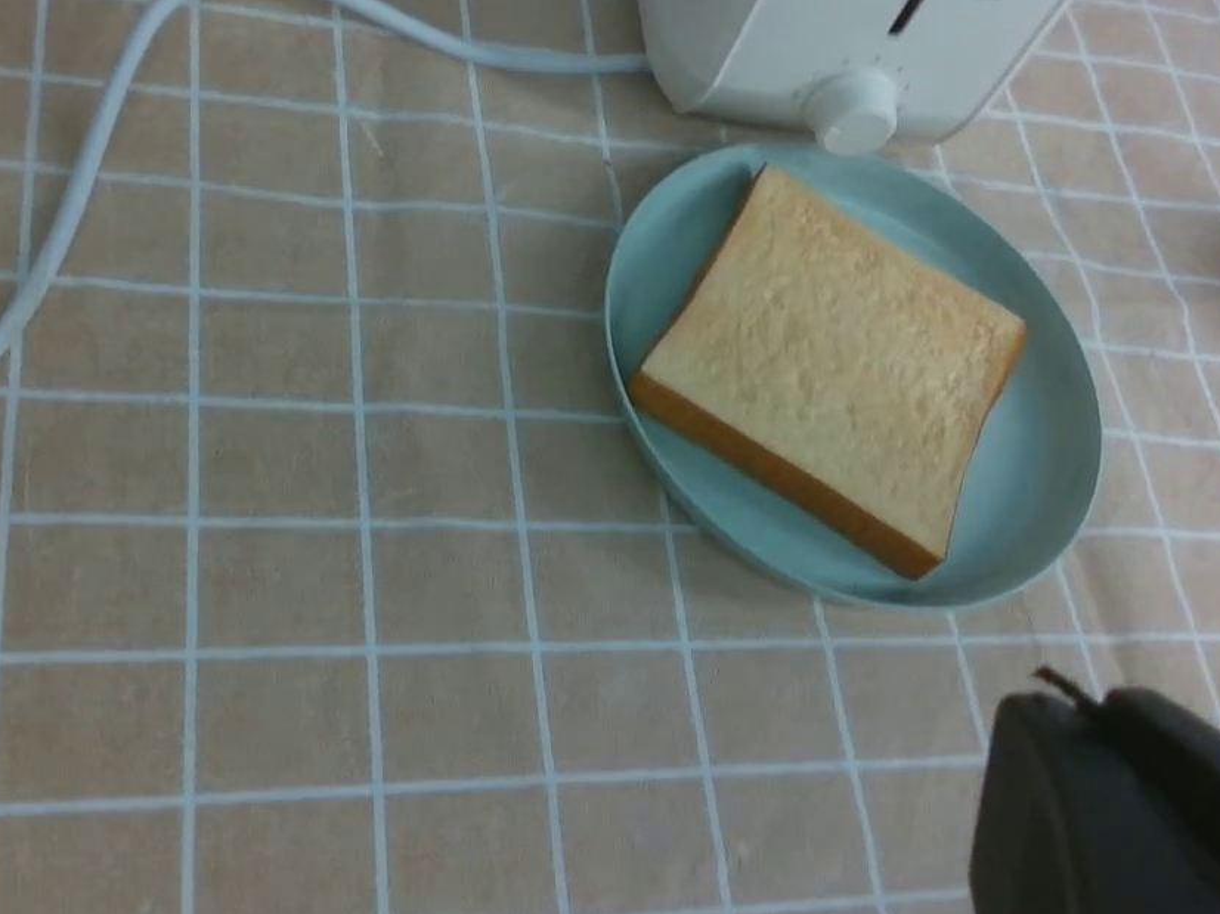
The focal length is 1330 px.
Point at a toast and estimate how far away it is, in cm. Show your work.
Location: (832, 359)
Endpoints: (697, 282), (973, 454)
Apparent span = sqrt((973 - 697)^2 + (454 - 282)^2) = 325 px
Physical span: about 10.3 cm
Depth = focal length * physical span / apparent span = 1330 * 10.3 / 325 = 42.2 cm
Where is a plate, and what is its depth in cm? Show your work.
Location: (1030, 489)
Endpoints: (616, 246), (1086, 515)
Apparent span = sqrt((1086 - 616)^2 + (515 - 246)^2) = 542 px
Physical span: about 17.8 cm
Depth = focal length * physical span / apparent span = 1330 * 17.8 / 542 = 43.7 cm
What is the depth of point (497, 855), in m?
0.357
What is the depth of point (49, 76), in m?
0.425
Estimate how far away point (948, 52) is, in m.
0.453
